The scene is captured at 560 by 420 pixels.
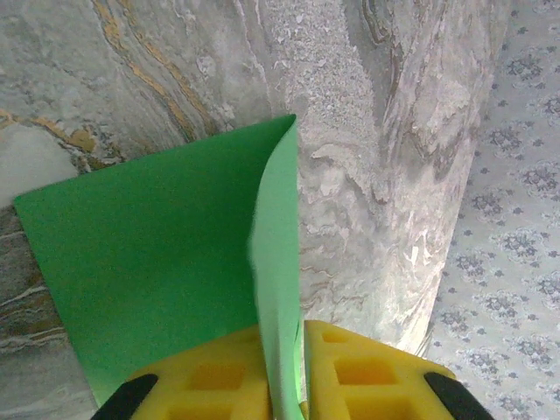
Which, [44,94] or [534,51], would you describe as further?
[534,51]

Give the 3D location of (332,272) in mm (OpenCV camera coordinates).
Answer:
(29, 38, 208)

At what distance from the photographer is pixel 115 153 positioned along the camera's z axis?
0.09m

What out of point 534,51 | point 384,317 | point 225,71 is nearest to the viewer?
point 225,71

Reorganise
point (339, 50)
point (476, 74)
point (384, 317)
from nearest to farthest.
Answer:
point (339, 50)
point (384, 317)
point (476, 74)

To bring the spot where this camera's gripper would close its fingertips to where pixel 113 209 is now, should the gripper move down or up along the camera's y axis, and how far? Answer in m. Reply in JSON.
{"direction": "up", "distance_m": 0.035}

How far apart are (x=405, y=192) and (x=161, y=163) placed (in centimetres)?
23.9

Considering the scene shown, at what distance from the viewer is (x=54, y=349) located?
8.4 centimetres

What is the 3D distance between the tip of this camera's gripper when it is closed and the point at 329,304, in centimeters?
12.9

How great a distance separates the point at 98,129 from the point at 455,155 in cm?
42.0

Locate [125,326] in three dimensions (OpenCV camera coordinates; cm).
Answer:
(-4.5, 3.3, 9.6)

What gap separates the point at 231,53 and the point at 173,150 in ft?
0.12

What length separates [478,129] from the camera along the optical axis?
496 mm

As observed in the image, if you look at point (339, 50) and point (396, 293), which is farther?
point (396, 293)

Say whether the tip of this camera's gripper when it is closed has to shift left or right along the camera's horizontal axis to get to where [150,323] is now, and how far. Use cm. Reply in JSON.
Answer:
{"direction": "left", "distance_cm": 4.1}

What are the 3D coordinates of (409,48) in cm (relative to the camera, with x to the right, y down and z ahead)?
(8.1, -10.4, 21.9)

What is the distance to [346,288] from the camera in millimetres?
234

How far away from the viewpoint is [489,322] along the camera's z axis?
617mm

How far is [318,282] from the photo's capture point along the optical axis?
197 mm

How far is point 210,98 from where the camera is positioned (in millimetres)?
103

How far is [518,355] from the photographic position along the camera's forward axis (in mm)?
595

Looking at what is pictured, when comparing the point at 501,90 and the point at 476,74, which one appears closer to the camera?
the point at 476,74

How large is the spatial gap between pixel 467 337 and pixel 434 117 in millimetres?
513

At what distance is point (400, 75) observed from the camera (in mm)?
217

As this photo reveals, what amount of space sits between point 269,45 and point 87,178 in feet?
0.25

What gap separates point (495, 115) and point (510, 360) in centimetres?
43.0

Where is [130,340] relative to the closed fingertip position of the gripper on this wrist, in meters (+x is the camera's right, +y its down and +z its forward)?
(-0.046, 0.003, 0.005)
